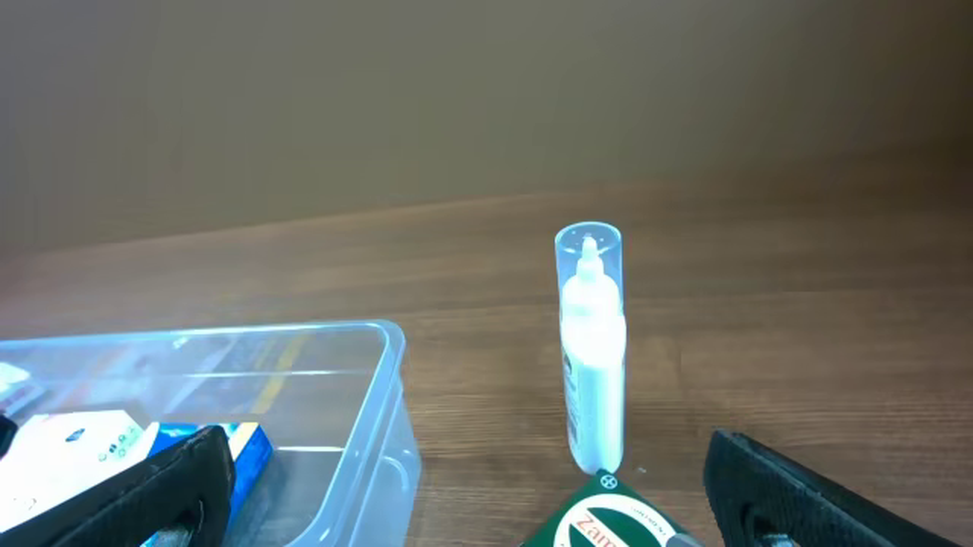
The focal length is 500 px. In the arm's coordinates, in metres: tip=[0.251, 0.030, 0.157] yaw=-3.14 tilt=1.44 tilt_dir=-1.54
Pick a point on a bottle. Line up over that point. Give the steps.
Bottle: at (589, 240)
Where the gripper would land: below the picture
Offset right in the picture ≈ 0.041 m
Offset up in the picture ≈ 0.126 m
Picture right, in the arm's axes = (cos(yaw), sin(yaw)) = (cos(-3.14), sin(-3.14)) = (-1.000, -0.002)
Picture up, in the arm's axes = (-sin(yaw), cos(yaw)) = (0.002, -1.000)
Move = offset right · picture right + offset up · picture up = 0.041 · (-1.000, -0.002) + 0.126 · (0.002, -1.000) = (-0.041, -0.126) m
New position = tip + move = (0.251, 0.030) + (-0.041, -0.126) = (0.210, -0.096) m
Length of the move = √((-0.041)² + (-0.126)²) = 0.133 m
Lined up already (within 0.02 m)? 0.133 ≥ 0.02, so no
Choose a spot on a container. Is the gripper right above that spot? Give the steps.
Container: at (306, 379)
Where the gripper would land: below the picture
Offset right in the picture ≈ -0.125 m
Offset up in the picture ≈ 0.150 m
Picture right, in the arm's axes = (cos(yaw), sin(yaw)) = (cos(-3.14), sin(-3.14)) = (-1.000, -0.002)
Picture up, in the arm's axes = (-sin(yaw), cos(yaw)) = (0.002, -1.000)
Move = offset right · picture right + offset up · picture up = -0.125 · (-1.000, -0.002) + 0.150 · (0.002, -1.000) = (0.125, -0.150) m
New position = tip + move = (0.251, 0.030) + (0.125, -0.150) = (0.376, -0.120) m
Length of the move = √(0.125² + (-0.150)²) = 0.195 m
Lined up (within 0.02 m)? 0.195 ≥ 0.02, so no
